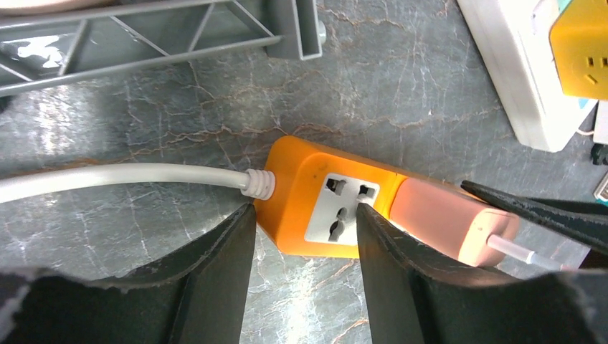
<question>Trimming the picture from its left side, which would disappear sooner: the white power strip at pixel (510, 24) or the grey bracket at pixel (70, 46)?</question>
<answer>The grey bracket.</answer>
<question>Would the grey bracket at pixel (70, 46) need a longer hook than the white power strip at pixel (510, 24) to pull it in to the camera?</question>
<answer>No.</answer>
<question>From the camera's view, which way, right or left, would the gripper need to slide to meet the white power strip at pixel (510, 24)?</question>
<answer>Right.</answer>
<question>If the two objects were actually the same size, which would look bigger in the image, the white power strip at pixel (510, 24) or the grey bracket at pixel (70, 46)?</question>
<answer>The grey bracket.</answer>
